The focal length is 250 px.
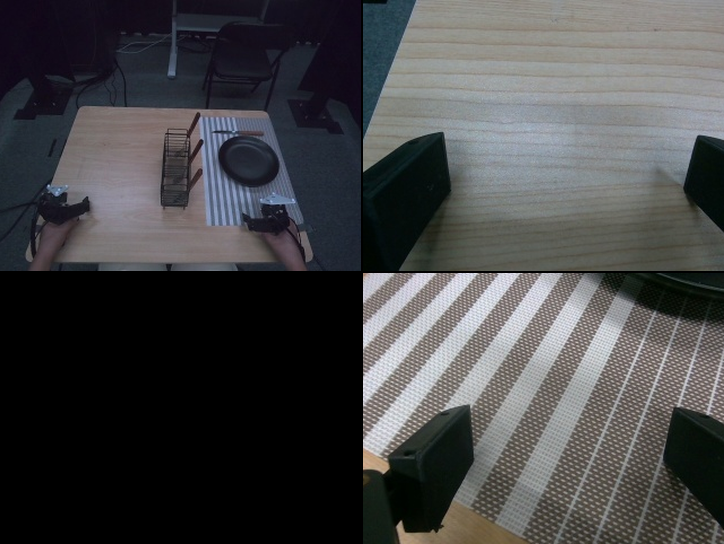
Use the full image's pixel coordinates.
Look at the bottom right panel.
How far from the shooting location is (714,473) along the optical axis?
0.221 feet

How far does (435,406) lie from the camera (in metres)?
0.111

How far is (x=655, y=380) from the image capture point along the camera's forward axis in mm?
115

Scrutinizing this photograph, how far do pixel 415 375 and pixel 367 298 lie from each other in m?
0.064

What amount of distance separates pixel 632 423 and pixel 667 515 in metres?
0.037

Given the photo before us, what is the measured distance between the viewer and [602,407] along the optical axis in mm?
110

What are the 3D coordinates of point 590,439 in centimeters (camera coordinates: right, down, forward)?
(2.0, 1.3, 10.4)

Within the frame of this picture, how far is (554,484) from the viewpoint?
0.319 ft

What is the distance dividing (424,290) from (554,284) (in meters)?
0.075

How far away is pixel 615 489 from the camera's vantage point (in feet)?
0.315

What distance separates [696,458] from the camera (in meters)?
0.074

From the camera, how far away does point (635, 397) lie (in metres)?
0.111

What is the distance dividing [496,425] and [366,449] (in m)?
0.056

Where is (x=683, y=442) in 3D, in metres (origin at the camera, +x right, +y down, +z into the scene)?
(0.046, 0.011, 0.079)

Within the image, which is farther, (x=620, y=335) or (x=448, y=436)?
(x=620, y=335)

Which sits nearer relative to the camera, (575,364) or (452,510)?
(452,510)

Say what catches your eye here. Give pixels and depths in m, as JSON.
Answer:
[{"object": "striped placemat", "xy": [560, 386], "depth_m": 0.114}]
